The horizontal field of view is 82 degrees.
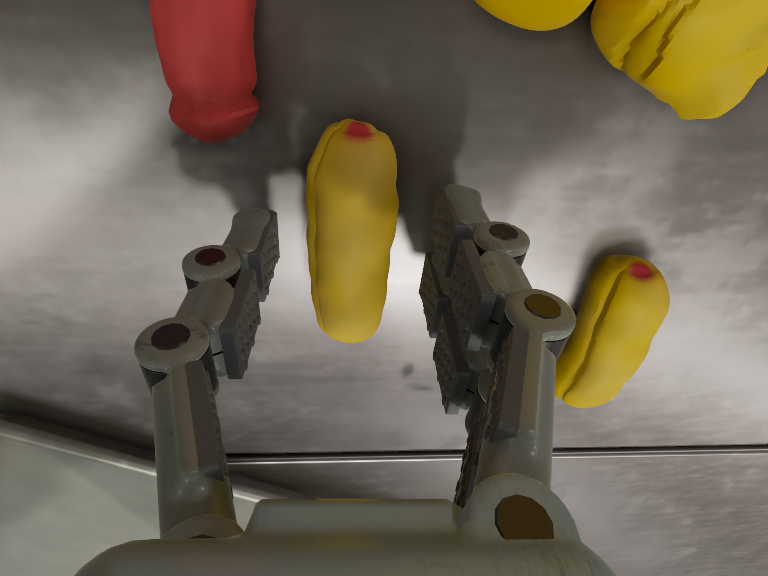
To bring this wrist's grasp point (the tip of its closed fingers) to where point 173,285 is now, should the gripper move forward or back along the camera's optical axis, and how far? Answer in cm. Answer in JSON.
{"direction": "forward", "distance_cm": 2.8}

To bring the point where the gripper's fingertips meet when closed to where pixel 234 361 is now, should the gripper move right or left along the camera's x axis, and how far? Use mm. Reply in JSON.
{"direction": "left", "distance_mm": 26}

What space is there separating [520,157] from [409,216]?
1.74 inches

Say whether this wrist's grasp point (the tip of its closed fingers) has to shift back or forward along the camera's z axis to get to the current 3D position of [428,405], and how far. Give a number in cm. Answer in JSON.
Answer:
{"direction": "forward", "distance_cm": 7.7}

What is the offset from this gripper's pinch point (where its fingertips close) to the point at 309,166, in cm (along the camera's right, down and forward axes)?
(-1.3, -2.5, -0.9)

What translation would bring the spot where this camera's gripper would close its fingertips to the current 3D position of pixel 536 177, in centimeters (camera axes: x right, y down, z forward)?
(6.5, -2.8, 1.5)

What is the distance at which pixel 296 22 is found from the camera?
0.420ft

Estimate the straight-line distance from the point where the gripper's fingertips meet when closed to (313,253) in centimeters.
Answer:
1.6

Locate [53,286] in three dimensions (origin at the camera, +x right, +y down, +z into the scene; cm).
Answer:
(-12.7, -0.1, 16.9)

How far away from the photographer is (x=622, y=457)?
0.260m

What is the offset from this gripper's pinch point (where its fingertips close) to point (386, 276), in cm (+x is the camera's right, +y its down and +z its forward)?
(1.1, 0.8, 1.3)

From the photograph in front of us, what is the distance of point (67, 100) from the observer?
5.30 inches

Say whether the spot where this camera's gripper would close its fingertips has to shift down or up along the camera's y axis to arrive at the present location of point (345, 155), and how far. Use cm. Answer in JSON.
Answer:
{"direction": "up", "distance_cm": 2.7}

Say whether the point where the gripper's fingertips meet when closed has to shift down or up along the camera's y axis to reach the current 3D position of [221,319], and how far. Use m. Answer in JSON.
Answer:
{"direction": "down", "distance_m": 0.019}

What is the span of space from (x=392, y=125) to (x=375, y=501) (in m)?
0.119

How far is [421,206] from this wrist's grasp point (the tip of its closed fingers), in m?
0.035

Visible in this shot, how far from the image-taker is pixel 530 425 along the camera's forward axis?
0.071m

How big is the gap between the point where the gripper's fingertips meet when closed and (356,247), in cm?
0.5

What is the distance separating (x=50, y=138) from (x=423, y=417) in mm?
191

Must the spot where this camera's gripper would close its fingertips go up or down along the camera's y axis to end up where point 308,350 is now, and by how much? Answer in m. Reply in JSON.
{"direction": "down", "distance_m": 0.040}
